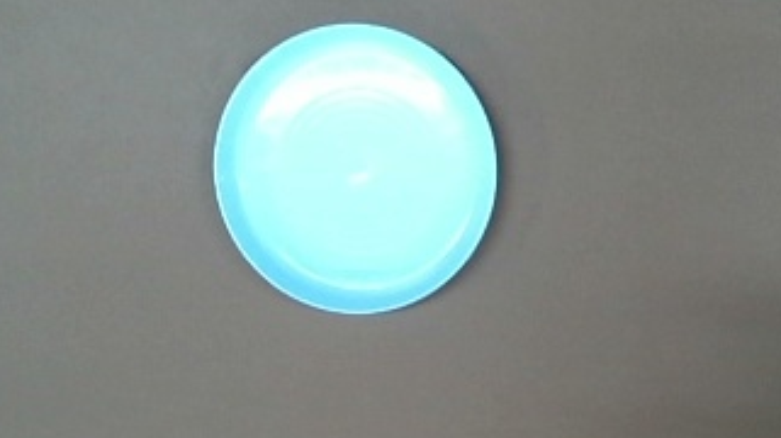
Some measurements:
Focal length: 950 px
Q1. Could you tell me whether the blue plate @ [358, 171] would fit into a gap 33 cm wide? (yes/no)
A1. Yes.

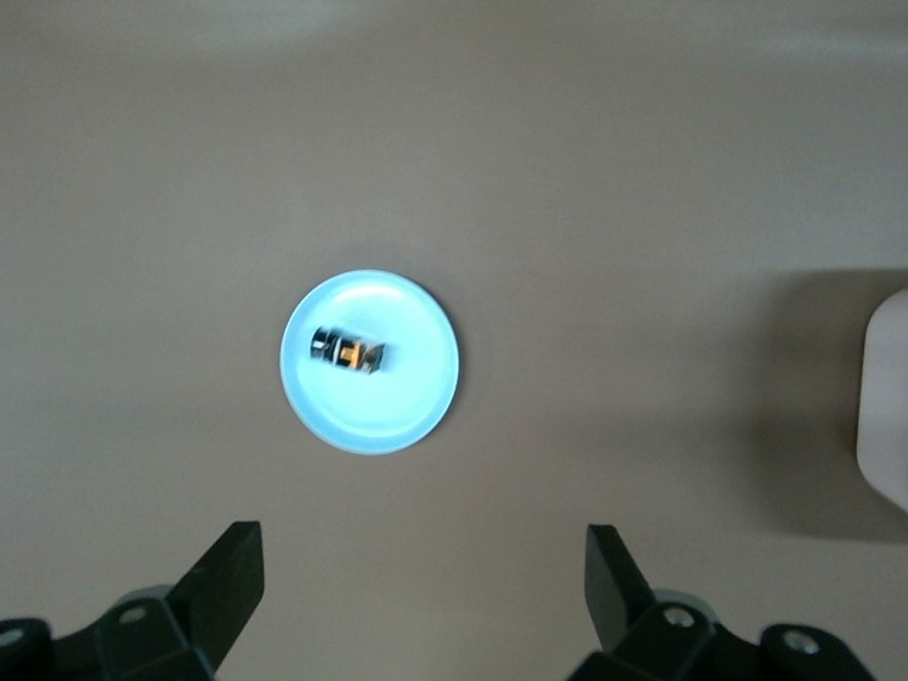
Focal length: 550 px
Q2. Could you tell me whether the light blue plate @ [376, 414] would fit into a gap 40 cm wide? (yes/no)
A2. Yes.

